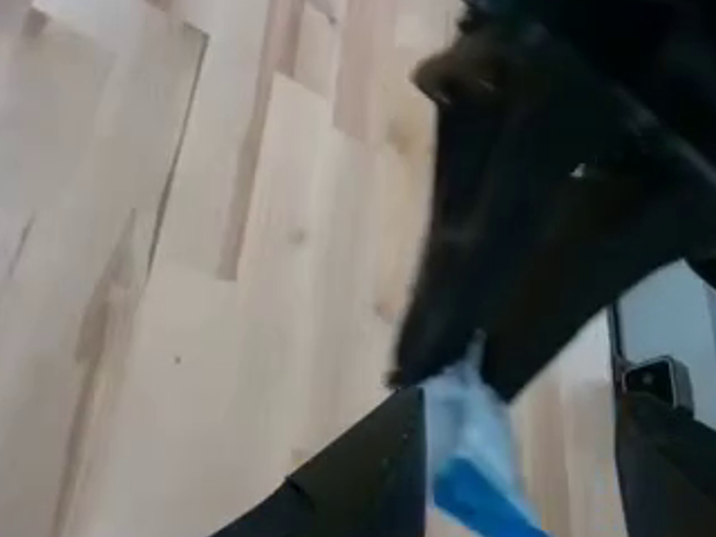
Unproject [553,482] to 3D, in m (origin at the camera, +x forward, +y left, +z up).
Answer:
(0.472, -0.132, -0.145)

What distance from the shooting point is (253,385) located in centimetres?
37.8

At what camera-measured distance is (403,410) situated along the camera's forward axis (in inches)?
3.78

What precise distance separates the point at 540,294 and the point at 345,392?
26.5cm

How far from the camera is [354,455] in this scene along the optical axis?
0.08 metres

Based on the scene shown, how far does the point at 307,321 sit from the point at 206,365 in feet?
0.22

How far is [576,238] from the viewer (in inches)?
6.08

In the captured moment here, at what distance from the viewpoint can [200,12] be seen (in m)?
0.46

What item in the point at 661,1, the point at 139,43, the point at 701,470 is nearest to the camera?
the point at 701,470

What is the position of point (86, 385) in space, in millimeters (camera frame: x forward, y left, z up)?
(333, 117, -52)

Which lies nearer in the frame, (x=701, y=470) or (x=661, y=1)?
(x=701, y=470)

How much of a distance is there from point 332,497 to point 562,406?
46.8 centimetres

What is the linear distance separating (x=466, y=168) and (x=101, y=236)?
24.7 cm

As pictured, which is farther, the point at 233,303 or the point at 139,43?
the point at 139,43

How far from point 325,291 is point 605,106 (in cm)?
30.3

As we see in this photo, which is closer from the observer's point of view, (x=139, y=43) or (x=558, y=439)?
(x=139, y=43)

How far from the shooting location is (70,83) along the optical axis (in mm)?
388

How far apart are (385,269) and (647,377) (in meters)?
0.23

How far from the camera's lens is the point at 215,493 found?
34.5cm

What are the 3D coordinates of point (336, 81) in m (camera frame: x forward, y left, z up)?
(0.503, 0.013, 0.126)

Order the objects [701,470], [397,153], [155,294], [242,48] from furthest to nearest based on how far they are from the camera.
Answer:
1. [397,153]
2. [242,48]
3. [155,294]
4. [701,470]

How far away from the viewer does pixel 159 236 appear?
38.1cm

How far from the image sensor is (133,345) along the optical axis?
0.35 m
